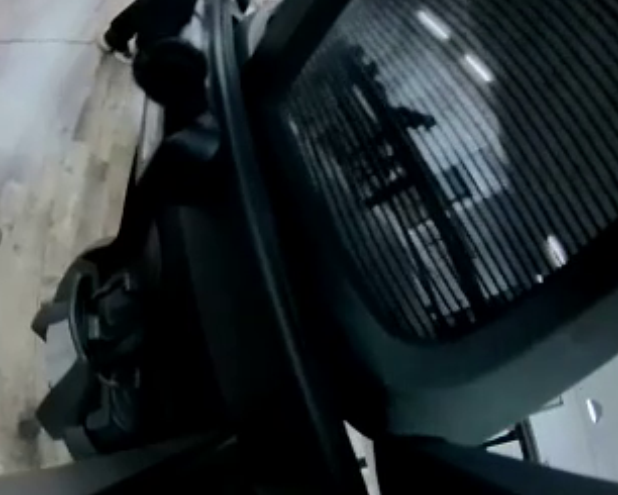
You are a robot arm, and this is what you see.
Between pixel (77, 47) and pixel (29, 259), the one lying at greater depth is pixel (77, 47).
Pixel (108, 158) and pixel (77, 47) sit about 86 cm from each other.
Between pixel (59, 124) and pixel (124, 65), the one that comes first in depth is pixel (59, 124).
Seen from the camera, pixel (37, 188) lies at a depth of 91 cm.
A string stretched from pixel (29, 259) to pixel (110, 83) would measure 116 cm.
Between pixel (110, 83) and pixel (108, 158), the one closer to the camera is pixel (108, 158).
